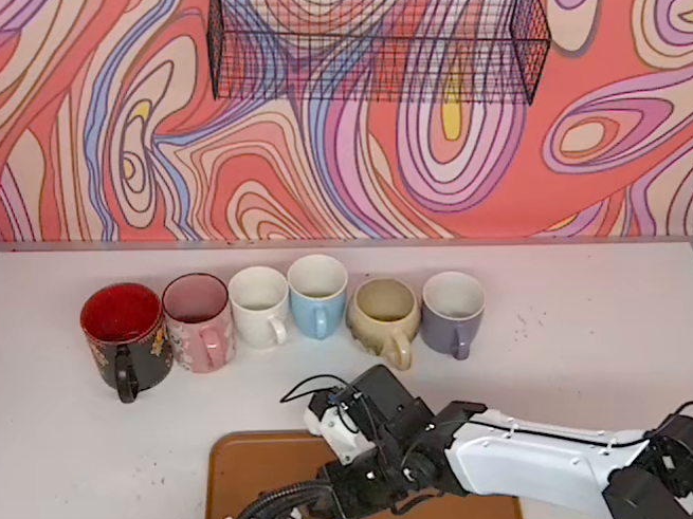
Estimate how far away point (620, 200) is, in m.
1.224
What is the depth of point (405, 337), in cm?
102.9
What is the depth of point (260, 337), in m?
1.053
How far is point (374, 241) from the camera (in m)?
1.270
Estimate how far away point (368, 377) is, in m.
0.764
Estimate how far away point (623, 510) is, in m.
0.518
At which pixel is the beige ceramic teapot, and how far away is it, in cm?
(384, 307), 111.0 cm
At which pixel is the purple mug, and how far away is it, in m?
(451, 310), 1.108 m
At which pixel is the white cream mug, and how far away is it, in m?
(257, 293), 1.071 m
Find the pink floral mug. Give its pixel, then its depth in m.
(196, 317), 1.004 m
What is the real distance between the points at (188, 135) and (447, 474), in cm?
66.1
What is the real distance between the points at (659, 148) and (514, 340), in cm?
36.1
